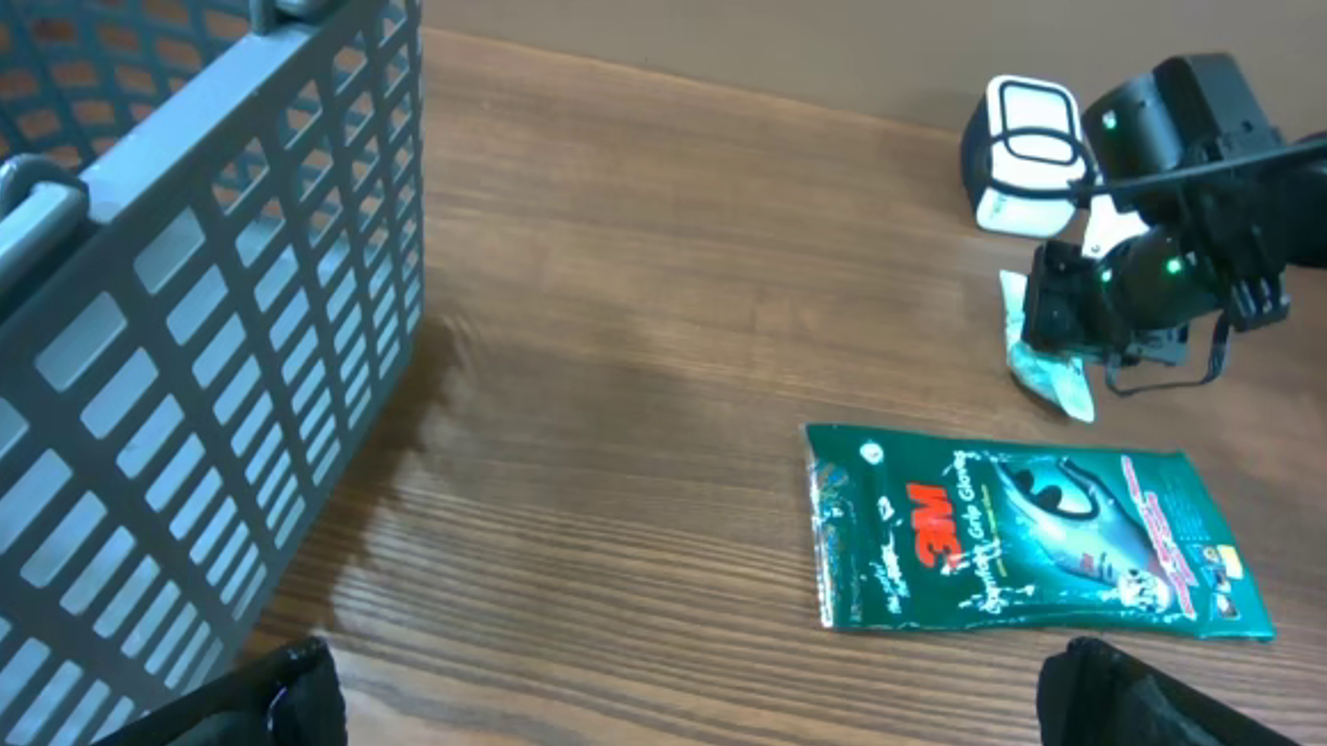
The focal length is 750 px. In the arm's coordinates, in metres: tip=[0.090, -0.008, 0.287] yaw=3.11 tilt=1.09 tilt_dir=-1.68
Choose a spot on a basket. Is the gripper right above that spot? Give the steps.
Basket: pixel (193, 127)
Where the gripper would land: below the image
Error right in the image ≈ -0.139 m
Error up in the image ≈ 0.160 m
Image right, in the arm's axes = (cos(yaw), sin(yaw)) = (cos(3.11), sin(3.11)) = (-1.000, 0.032)
Image up, in the arm's axes = (-sin(yaw), cos(yaw)) = (-0.032, -1.000)
Move = error right × image right + error up × image up = -0.139 × (-1.000, 0.032) + 0.160 × (-0.032, -1.000) = (0.134, -0.164) m
New position = tip + move = (0.090, -0.008) + (0.134, -0.164) = (0.224, -0.172) m
Length of the move = √(0.134² + (-0.164)²) = 0.212 m
Lined up (within 0.02 m)? 0.212 ≥ 0.02, so no
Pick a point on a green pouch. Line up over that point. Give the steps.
Green pouch: pixel (982, 534)
Where the gripper would land: below the image
Error right in the image ≈ 0.226 m
Error up in the image ≈ 0.184 m
Image right, in the arm's axes = (cos(yaw), sin(yaw)) = (cos(3.11), sin(3.11)) = (-1.000, 0.032)
Image up, in the arm's axes = (-sin(yaw), cos(yaw)) = (-0.032, -1.000)
Move = error right × image right + error up × image up = 0.226 × (-1.000, 0.032) + 0.184 × (-0.032, -1.000) = (-0.232, -0.177) m
New position = tip + move = (0.090, -0.008) + (-0.232, -0.177) = (-0.142, -0.185) m
Length of the move = √((-0.232)² + (-0.177)²) = 0.292 m
Already lined up (within 0.02 m)? 0.292 ≥ 0.02, so no
